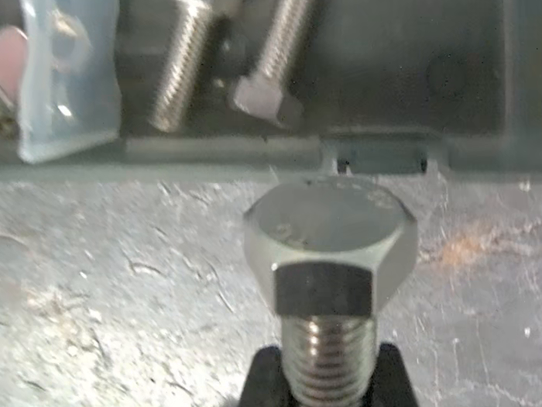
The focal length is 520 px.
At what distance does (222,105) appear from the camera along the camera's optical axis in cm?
19.3

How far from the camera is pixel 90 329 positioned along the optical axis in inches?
8.58

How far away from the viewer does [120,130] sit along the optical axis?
19.7cm

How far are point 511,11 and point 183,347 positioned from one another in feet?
0.547

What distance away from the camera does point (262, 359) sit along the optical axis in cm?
8.4

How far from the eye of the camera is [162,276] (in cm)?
21.0

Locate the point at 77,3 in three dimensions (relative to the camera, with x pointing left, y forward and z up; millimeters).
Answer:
(59, 161, 59)

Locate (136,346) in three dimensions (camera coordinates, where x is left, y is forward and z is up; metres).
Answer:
(0.048, 0.216, -0.047)

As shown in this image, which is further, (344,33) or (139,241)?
(139,241)

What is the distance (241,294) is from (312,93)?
0.245 feet

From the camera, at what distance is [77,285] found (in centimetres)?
21.6

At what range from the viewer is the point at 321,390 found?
0.076 meters

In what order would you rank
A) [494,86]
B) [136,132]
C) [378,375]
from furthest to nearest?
[136,132]
[494,86]
[378,375]

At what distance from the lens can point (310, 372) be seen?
7.5 cm

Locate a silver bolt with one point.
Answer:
[328, 303]

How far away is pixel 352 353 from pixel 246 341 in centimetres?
13.9

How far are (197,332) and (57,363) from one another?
5.4 cm

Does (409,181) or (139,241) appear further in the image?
(139,241)
